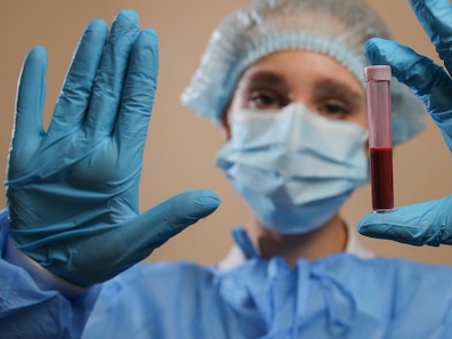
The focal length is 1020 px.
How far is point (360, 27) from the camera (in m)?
0.962
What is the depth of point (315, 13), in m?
0.955
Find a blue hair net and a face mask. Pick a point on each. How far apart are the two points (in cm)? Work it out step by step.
Blue hair net: pixel (296, 32), depth ≈ 93.6 cm
Face mask: pixel (293, 166), depth ≈ 86.0 cm
Difference in the image plane ≈ 12.2 cm
Depth difference = 93.6 - 86.0 = 7.6 cm
Straight-line distance = √(difference in the image plane² + depth difference²) = √(12.2² + 7.6²) = 14.4 cm
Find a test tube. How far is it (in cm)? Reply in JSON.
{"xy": [380, 136], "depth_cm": 65.4}
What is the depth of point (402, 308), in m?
0.844
